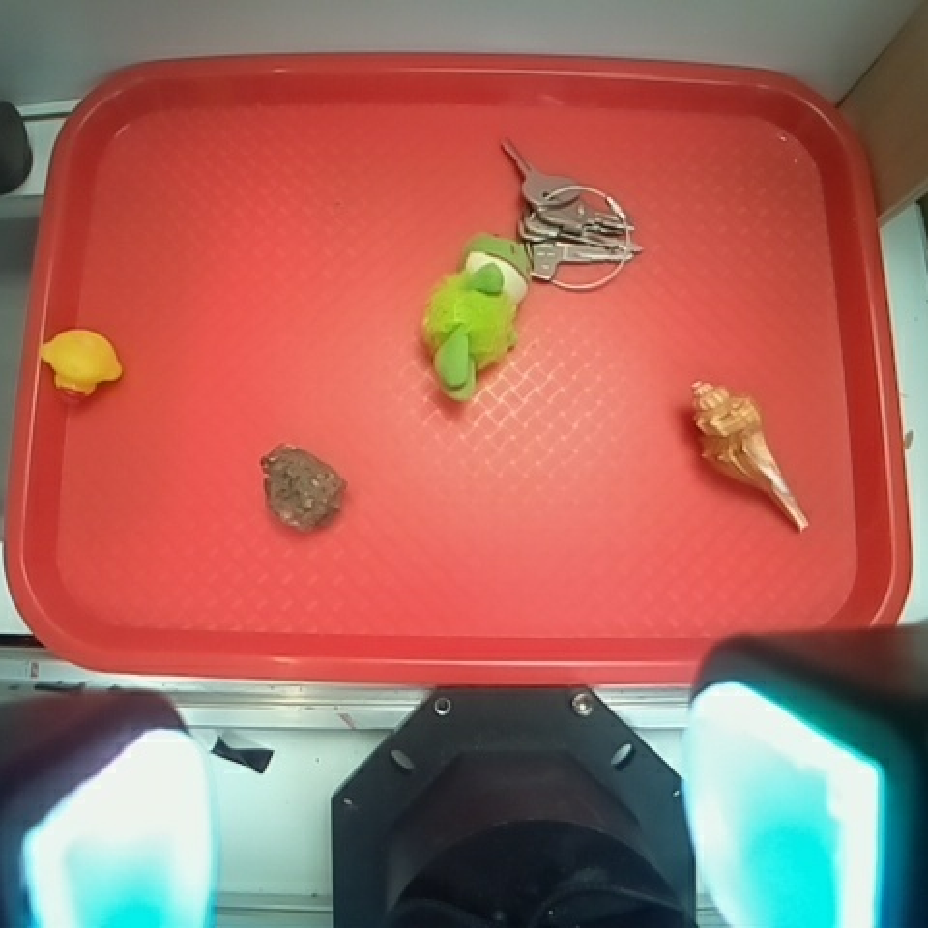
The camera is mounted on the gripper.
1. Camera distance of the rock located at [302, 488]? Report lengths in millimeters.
Approx. 275mm
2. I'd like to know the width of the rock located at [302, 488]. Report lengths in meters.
Approx. 0.038m
